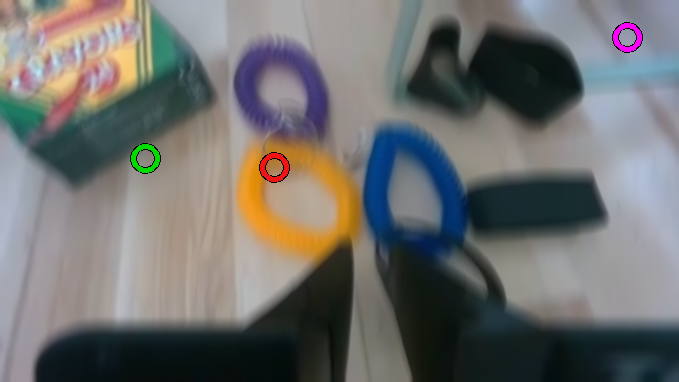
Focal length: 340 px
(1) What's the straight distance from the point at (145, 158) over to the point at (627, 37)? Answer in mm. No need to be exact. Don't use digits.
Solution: Two hundred sixty-nine millimetres.
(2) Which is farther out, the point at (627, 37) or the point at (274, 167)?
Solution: The point at (627, 37).
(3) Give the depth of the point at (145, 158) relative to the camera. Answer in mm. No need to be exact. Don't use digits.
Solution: One hundred fifty-three millimetres.
